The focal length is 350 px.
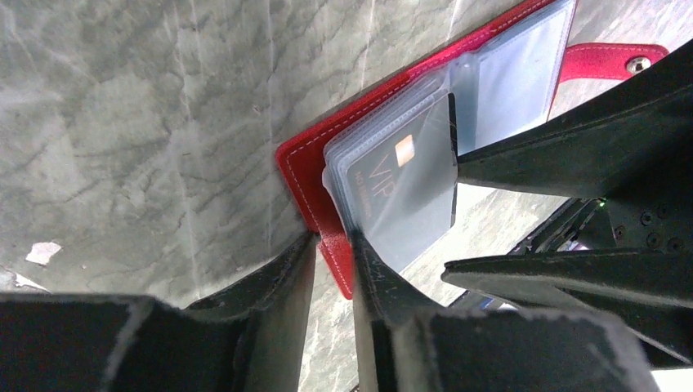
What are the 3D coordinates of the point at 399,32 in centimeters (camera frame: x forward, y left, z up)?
(12.0, -1.8, 5.7)

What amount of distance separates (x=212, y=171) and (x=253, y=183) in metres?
0.015

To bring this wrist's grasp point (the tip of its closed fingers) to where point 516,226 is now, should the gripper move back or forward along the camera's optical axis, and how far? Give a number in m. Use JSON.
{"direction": "forward", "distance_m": 0.159}

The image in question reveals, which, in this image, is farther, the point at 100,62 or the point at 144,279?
the point at 144,279

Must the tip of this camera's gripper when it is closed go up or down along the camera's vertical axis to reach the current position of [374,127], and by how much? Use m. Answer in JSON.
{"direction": "up", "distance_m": 0.042}

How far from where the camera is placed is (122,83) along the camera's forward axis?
0.081m

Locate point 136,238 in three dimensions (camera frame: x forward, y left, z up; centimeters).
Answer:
(10.5, 6.3, -1.2)

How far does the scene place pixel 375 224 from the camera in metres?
0.147

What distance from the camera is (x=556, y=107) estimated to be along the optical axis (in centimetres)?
22.5

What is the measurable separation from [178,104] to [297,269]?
2.46 inches

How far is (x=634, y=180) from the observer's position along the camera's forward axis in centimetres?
15.0

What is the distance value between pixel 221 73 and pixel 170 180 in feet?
0.112

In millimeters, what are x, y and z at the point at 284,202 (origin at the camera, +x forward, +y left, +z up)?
(132, 23, -1)

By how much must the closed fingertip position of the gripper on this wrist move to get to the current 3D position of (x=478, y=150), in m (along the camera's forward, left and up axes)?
(0.005, -0.064, 0.038)

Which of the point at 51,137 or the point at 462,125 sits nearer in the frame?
the point at 51,137

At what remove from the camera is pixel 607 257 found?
0.347 feet

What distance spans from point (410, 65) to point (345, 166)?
47 mm

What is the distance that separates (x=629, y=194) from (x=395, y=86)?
11.7 centimetres

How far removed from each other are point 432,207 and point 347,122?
0.223 ft

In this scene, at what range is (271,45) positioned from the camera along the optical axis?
0.097 m

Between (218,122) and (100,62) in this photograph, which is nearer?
(100,62)

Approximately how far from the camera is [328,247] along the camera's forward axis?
0.510 ft

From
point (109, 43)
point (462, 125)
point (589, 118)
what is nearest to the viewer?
point (109, 43)

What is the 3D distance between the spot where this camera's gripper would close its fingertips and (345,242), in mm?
11

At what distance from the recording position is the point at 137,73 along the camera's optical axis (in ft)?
0.270

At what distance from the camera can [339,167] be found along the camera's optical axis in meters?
0.118

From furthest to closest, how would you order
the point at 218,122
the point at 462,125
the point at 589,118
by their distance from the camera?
the point at 462,125 > the point at 589,118 > the point at 218,122
